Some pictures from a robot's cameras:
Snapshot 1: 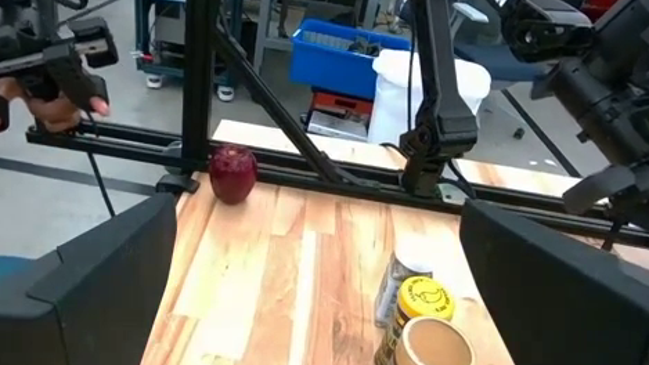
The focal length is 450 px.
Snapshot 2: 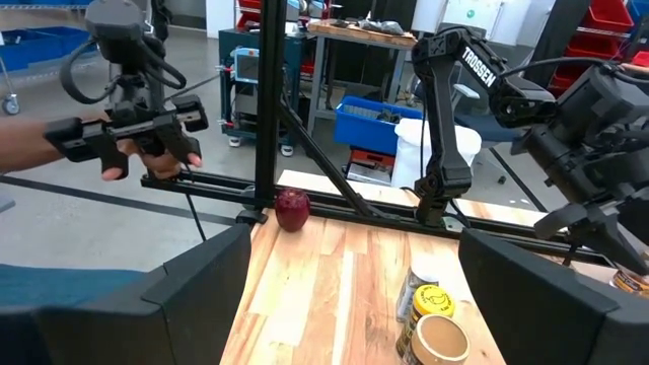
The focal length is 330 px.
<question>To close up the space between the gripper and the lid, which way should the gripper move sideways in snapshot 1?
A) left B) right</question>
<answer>B</answer>
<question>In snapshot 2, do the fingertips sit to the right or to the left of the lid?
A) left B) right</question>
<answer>A</answer>
